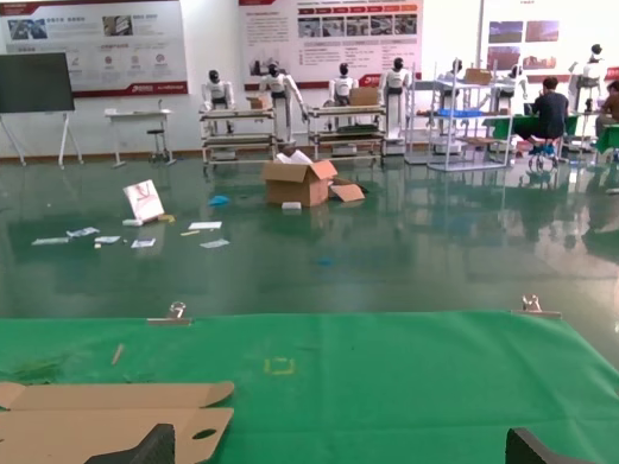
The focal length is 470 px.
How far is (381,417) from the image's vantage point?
52.0 cm

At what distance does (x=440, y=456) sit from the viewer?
0.461 meters

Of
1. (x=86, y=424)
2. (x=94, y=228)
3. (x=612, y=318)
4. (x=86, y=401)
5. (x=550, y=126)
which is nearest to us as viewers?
(x=86, y=424)

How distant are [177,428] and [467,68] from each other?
6920 millimetres

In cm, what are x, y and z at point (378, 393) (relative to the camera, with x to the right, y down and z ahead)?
(8.4, 19.6, 56.1)

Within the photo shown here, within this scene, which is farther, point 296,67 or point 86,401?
point 296,67

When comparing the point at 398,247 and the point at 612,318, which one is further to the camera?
the point at 398,247

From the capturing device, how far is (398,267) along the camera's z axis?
323.9 centimetres

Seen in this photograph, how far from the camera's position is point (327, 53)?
6492mm

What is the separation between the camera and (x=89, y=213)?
440.8 centimetres

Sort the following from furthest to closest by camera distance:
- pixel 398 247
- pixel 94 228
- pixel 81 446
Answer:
pixel 94 228
pixel 398 247
pixel 81 446

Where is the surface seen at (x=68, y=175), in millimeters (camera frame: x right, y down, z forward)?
(-3036, -718, 5860)

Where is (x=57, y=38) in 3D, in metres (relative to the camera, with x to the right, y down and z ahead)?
(-3.313, -2.549, 6.126)

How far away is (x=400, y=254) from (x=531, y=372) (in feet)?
9.507

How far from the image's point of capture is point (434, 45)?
6.426 metres

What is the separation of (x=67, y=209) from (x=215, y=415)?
465.1 cm

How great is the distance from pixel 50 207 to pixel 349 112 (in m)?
3.803

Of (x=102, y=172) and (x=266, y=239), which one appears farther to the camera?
(x=102, y=172)

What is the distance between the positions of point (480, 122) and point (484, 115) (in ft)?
1.512

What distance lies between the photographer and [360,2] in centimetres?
628.4

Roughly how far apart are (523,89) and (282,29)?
3.327 metres

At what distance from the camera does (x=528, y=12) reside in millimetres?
6065

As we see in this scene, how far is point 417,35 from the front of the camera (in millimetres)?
6441
